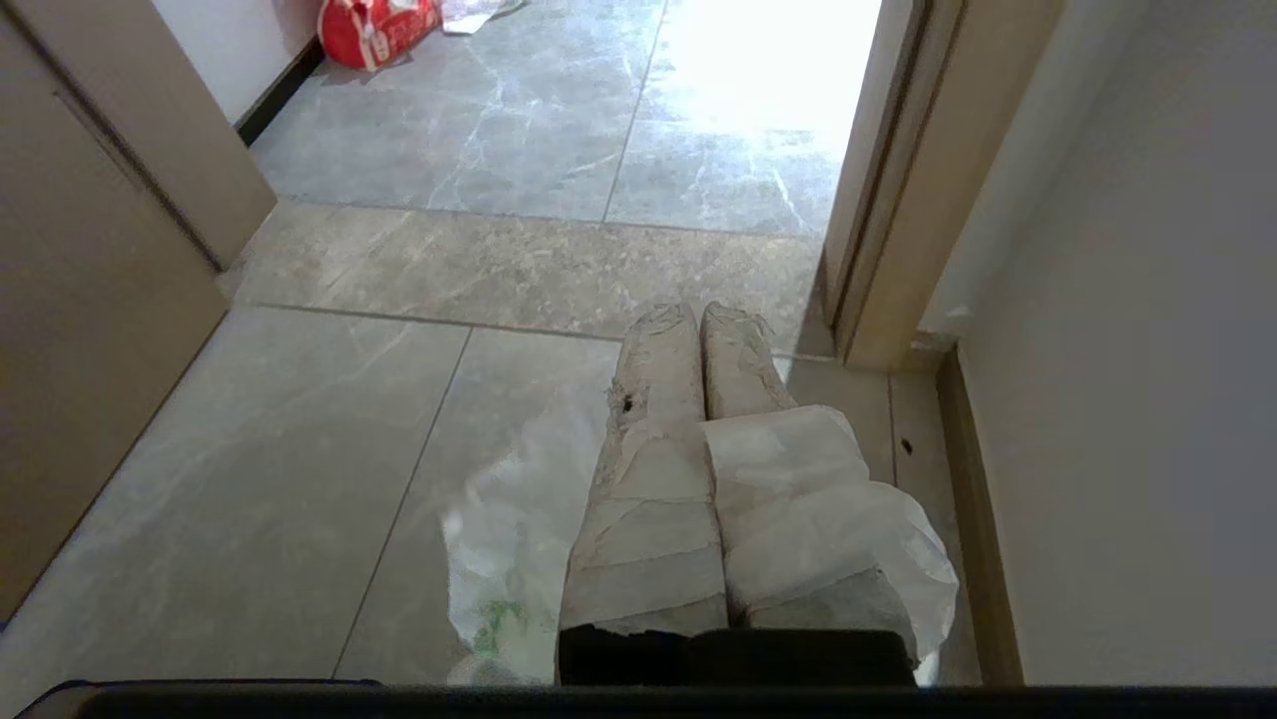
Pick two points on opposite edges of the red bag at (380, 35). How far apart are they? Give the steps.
Real size ≈ 21.9 cm
Edges: (318, 35), (423, 35)
Size in pixels = 423 - 318 = 105 px
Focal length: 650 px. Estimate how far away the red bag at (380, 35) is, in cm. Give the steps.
Distance = focal length * real size / size in pixels = 650 * 21.9 / 105 = 135.6 cm
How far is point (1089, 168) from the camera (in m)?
0.561
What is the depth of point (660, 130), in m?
1.251
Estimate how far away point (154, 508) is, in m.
0.818
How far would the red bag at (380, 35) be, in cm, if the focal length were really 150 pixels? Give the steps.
Distance = focal length * real size / size in pixels = 150 * 21.9 / 105 = 31.3 cm
